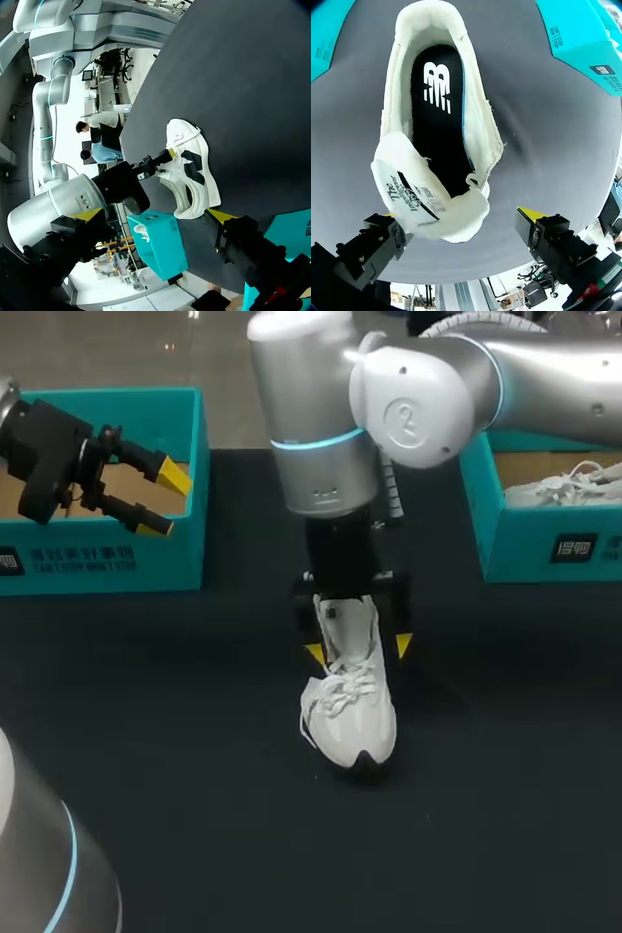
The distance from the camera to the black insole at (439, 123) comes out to 5.6 inches.
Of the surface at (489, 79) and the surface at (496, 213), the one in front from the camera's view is the surface at (489, 79).
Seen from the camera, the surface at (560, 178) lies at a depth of 10.2 inches.
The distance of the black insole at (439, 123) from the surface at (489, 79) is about 4.0 inches.
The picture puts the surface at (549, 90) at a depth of 7.5 inches.
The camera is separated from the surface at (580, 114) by 8.7 inches.
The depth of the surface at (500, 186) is 8.9 inches.
